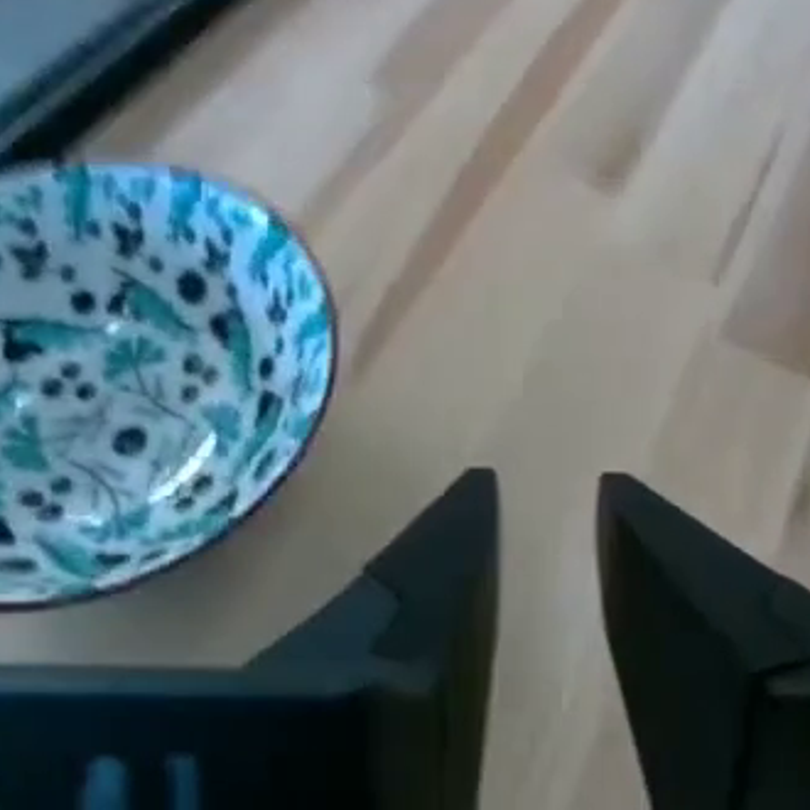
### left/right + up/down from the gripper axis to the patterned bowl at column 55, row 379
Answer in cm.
left by 13.3, down by 2.1

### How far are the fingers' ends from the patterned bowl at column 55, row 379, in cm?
17.5

